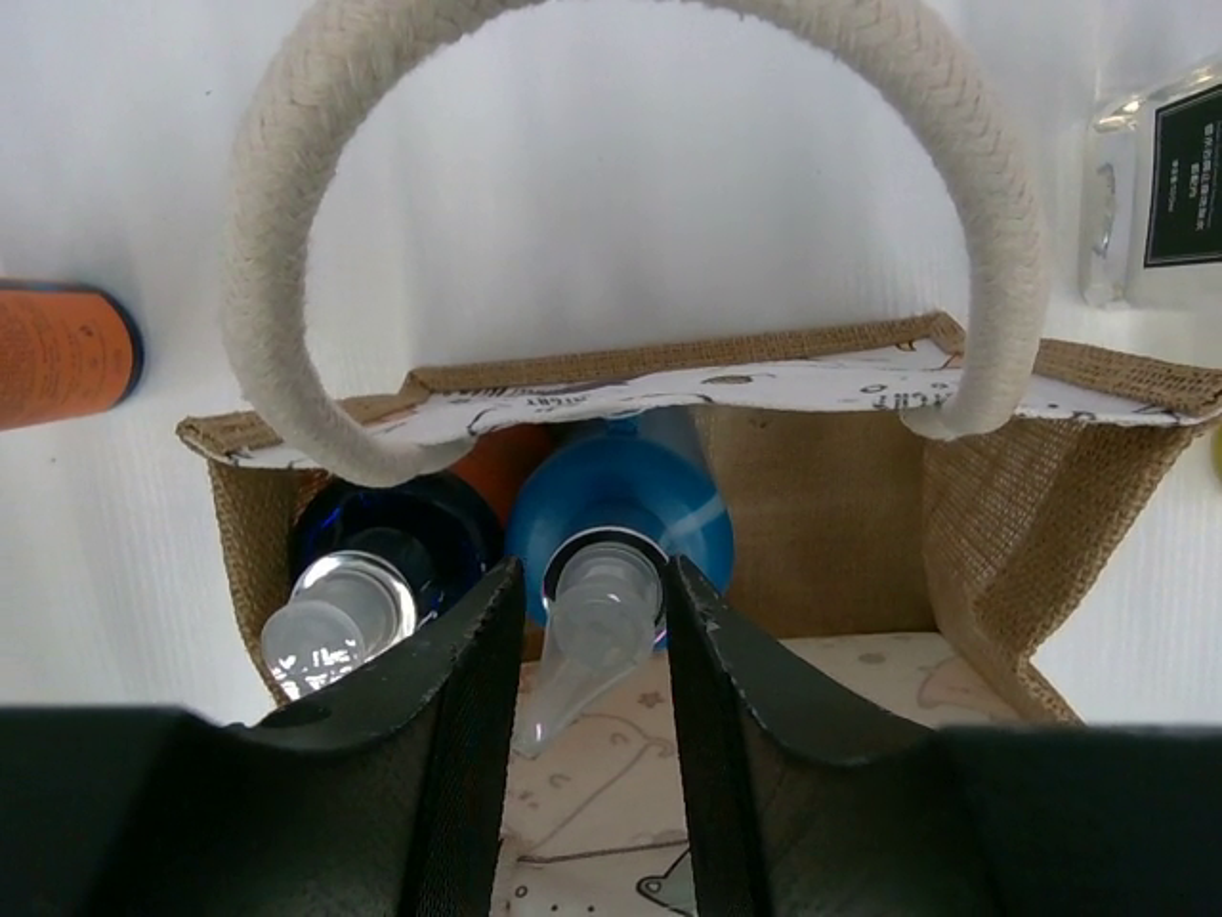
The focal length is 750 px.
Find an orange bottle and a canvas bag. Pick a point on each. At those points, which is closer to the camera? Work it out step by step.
Orange bottle: pixel (69, 342), depth: about 27.5 cm
Canvas bag: pixel (965, 524), depth: about 21.4 cm
Compare the depths: 21.4 < 27.5
Closer: canvas bag
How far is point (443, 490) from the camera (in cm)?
17.9
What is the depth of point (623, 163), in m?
0.29
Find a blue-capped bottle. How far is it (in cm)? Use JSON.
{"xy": [625, 497], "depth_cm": 17.2}
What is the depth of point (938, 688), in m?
0.25
